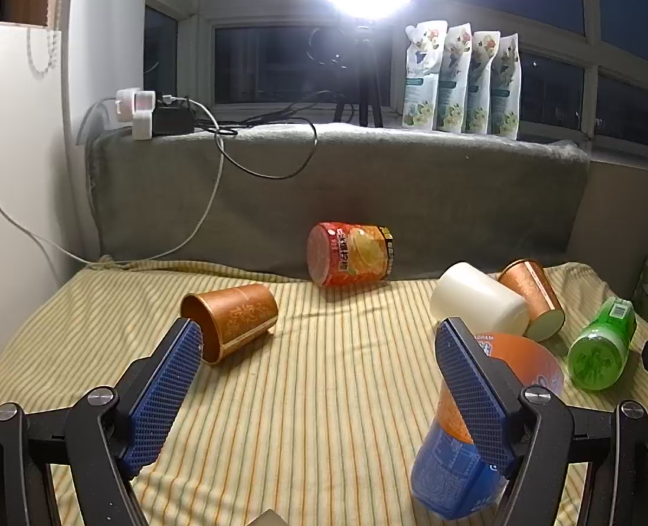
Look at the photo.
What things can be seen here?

There are copper-coloured cups, a red container, a white cylinder, a green bottle, an orange and blue container, four pouches, cables, a bright light, a striped cloth and two gripper arms.

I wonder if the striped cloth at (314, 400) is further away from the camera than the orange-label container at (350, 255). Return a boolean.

false

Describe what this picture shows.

Two black gripper arms with blue pads reach over a striped cloth where cups and containers lie scattered, with a bright light and a row of pouches on a grey ledge behind.

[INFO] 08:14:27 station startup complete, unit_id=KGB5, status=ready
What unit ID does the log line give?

The unit ID in the log line is KGB5.

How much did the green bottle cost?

Can't tell from the photo.

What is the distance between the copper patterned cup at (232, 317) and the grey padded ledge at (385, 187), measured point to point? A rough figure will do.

12 inches

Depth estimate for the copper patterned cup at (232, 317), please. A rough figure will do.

13 inches

